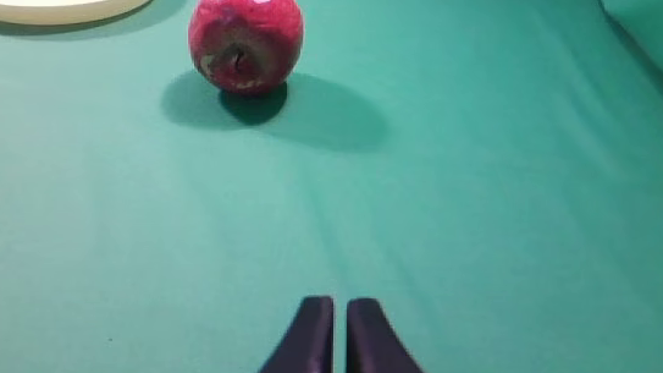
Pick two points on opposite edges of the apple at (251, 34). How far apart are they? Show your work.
True size ≈ 7.0 cm
Edges: (188, 34), (303, 34)
Apparent size = 303 - 188 = 115 px
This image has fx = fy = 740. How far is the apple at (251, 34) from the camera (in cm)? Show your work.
Distance from the camera = focal length * true size / apparent size = 740 * 7.0 / 115 = 45.0 cm
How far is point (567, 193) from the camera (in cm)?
44.5
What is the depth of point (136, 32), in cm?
56.1
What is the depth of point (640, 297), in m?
0.376
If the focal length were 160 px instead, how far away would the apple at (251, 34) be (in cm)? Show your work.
Distance from the camera = focal length * true size / apparent size = 160 * 7.0 / 115 = 9.7 cm
